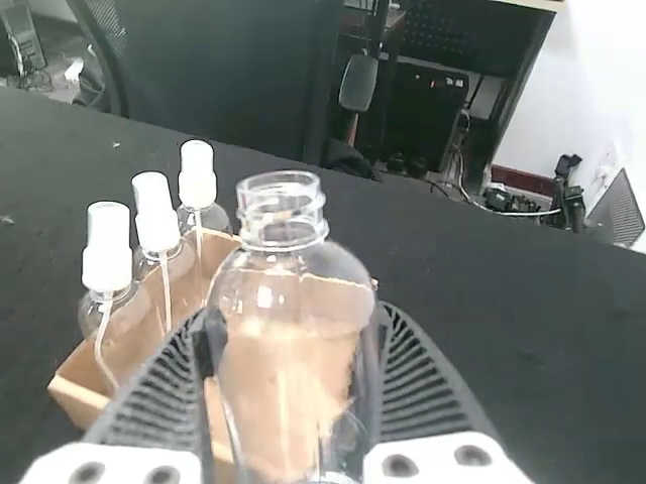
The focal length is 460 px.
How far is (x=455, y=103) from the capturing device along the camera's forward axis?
54.50 inches

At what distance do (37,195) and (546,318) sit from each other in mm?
466

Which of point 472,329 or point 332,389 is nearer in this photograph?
point 332,389

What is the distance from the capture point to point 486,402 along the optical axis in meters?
0.311

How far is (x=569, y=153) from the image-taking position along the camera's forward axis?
4.543 feet

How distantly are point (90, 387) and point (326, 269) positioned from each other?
0.213m

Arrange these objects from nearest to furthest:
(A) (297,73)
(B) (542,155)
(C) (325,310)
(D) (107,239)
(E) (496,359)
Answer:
(C) (325,310)
(D) (107,239)
(E) (496,359)
(A) (297,73)
(B) (542,155)

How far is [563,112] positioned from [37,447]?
4.836ft

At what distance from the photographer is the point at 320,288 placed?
0.372 feet

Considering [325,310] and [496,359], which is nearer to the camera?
[325,310]

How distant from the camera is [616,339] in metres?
0.358

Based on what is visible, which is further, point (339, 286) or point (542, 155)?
point (542, 155)

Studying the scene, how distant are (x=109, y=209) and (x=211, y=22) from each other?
62.3 cm

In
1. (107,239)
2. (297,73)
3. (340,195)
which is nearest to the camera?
(107,239)

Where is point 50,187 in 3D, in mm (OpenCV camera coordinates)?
(-258, -49, 448)

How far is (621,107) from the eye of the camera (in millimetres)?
1165

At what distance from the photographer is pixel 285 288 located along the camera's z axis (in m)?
0.113

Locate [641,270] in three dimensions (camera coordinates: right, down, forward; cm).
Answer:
(29.6, 3.1, 41.8)

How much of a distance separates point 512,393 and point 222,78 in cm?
67.8

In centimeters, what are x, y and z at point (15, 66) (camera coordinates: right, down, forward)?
(-135.2, -77.2, 206.2)

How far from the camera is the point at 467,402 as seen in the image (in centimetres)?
8.7

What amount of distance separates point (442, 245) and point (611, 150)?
1.013 meters

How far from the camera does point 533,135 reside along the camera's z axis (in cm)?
142.1
